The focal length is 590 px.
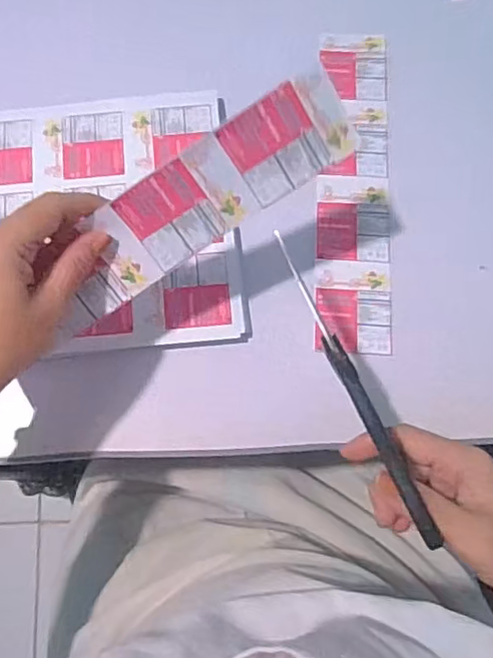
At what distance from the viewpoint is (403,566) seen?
48.4 centimetres

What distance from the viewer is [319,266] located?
0.463m

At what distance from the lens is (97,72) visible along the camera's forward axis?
573mm

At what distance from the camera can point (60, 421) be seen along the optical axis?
0.424 m

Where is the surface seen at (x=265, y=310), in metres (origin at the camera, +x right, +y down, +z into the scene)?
(0.013, -0.015, 0.455)

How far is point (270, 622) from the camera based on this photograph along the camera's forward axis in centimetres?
30.8

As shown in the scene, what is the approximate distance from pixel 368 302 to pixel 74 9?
1.394ft

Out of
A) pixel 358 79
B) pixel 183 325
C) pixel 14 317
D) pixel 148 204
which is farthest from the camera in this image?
pixel 358 79

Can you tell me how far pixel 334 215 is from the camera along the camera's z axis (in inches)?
18.73

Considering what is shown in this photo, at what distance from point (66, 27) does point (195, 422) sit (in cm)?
42.3

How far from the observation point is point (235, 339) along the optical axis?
43.7cm

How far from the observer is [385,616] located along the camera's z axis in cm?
30.6

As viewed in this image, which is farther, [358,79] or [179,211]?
[358,79]

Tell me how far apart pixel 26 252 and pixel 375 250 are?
0.905 ft

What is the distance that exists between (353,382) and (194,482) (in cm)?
25.5

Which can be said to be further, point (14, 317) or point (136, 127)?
point (136, 127)

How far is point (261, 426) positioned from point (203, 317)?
9.2 centimetres

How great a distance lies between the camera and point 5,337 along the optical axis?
0.301 metres

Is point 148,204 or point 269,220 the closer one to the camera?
point 148,204

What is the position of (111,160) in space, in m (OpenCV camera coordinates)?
(-0.111, -0.138, 0.464)

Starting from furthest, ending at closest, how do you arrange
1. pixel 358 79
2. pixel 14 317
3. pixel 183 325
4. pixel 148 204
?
1. pixel 358 79
2. pixel 183 325
3. pixel 148 204
4. pixel 14 317

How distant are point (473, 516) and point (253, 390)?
0.576ft

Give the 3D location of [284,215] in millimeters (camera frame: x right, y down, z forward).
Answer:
(29, -93, 473)
